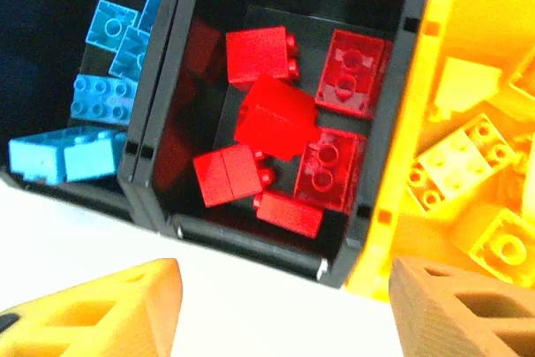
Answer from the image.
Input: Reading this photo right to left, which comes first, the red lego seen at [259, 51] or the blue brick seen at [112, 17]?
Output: the red lego
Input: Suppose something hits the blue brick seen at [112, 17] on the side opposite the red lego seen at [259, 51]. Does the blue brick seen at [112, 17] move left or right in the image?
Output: right
